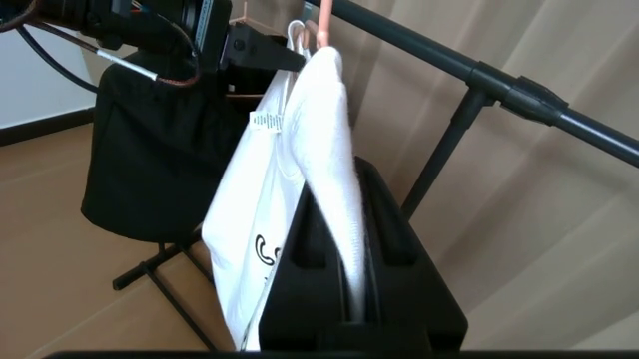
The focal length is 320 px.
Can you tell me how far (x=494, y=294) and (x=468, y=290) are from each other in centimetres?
5.6

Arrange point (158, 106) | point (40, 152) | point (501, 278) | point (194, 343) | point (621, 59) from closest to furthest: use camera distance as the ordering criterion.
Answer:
point (621, 59) < point (158, 106) < point (501, 278) < point (194, 343) < point (40, 152)

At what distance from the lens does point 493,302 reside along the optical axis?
0.705m

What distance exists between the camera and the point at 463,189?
61.6 cm

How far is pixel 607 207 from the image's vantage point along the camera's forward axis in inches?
18.75

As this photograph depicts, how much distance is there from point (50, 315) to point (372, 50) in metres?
1.249

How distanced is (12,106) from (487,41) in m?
1.868

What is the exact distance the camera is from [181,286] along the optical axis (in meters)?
1.188

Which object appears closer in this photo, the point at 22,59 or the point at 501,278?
the point at 501,278

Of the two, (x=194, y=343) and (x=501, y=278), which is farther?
(x=194, y=343)

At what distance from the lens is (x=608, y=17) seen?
0.385 metres

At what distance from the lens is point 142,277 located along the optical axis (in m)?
1.172

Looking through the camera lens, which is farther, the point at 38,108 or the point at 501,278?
the point at 38,108

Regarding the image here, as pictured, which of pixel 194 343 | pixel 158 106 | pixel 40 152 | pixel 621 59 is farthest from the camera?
pixel 40 152

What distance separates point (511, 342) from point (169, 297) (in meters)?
1.065

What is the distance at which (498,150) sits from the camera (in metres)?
0.540

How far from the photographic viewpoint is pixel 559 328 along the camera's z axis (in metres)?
0.642

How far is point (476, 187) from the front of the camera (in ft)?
1.960

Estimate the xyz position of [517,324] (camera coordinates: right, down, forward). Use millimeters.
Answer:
(436, 317, 703)

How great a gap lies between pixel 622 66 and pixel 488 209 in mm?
291

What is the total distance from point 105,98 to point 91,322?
0.895m

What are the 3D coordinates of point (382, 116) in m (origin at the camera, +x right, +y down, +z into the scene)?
(0.126, -0.131, 0.647)

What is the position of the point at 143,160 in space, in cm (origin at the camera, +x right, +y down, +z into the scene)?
(-31.4, -3.8, 56.2)
